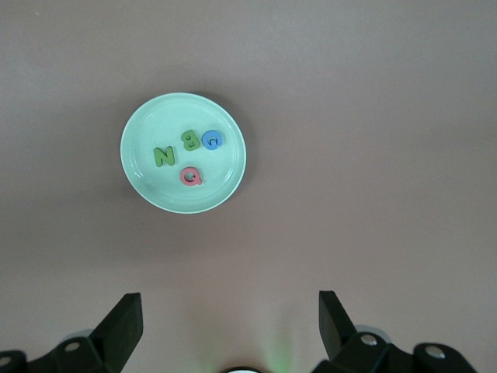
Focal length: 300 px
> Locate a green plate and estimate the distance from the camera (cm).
(x=151, y=125), 47.9cm
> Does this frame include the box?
no
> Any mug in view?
no
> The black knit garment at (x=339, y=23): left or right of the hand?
I can't answer that: there isn't a black knit garment in the photo.
